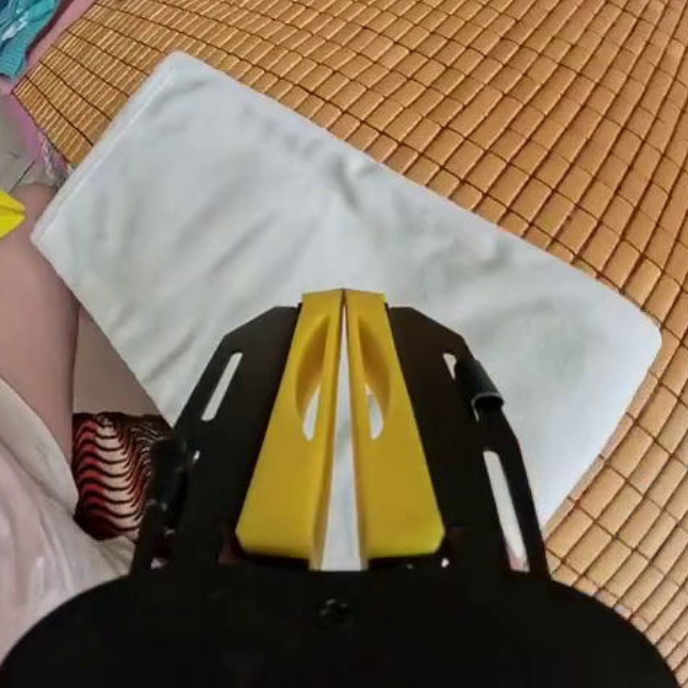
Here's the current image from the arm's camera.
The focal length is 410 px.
Check if the point at 381,12 is closer to camera than the point at 221,299. Write 1 for yes and 0 for no.
0
Camera distance of the point at 588,111? Give it in mm.
283 mm
Which lies at a shorter distance from the camera: the point at 646,2 or the point at 581,392?
the point at 581,392
How far away does the point at 553,238 sit from the point where this was shot? Give it in mm.
277 mm
How distant is the point at 646,2 from the point at 588,111? Give it in mm.
237 mm
